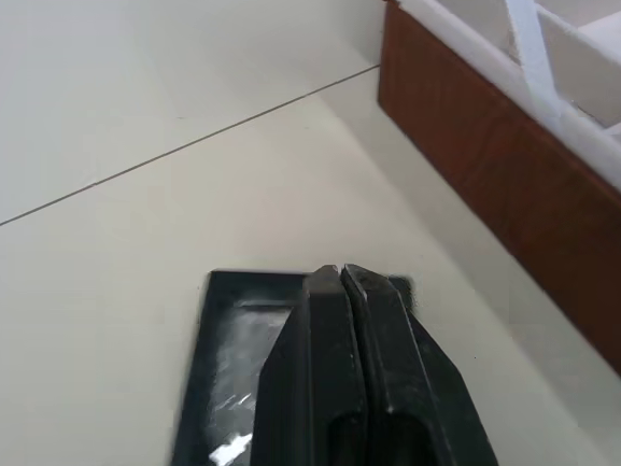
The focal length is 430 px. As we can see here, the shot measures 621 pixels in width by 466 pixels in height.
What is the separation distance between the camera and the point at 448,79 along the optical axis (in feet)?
0.51

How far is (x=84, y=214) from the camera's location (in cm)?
18.4

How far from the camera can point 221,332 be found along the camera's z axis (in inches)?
5.35

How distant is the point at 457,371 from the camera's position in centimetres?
6.4

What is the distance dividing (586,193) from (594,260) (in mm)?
22

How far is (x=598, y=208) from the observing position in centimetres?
11.7

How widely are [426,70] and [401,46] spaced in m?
0.02

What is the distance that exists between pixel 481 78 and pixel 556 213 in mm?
50

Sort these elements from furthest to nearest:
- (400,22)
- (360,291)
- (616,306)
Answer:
(400,22) → (616,306) → (360,291)

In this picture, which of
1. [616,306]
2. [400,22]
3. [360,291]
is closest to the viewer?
[360,291]

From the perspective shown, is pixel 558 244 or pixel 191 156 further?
pixel 191 156

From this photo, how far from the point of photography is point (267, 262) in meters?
0.16

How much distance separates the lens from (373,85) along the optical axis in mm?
220

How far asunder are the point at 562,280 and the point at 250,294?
10.5 centimetres

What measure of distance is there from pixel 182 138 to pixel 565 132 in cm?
16.2

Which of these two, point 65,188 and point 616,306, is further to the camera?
point 65,188

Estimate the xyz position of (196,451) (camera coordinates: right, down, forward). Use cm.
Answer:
(-3.1, 6.0, 11.5)

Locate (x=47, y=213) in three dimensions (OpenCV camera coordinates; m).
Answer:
(-0.117, -0.009, 0.186)

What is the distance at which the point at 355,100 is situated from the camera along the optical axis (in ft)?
0.71

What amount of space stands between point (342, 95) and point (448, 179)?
73mm

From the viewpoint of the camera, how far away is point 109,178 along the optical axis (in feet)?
0.65

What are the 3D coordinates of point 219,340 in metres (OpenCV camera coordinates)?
(-0.029, 0.034, 0.134)

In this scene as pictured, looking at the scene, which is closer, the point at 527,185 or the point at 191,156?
the point at 527,185
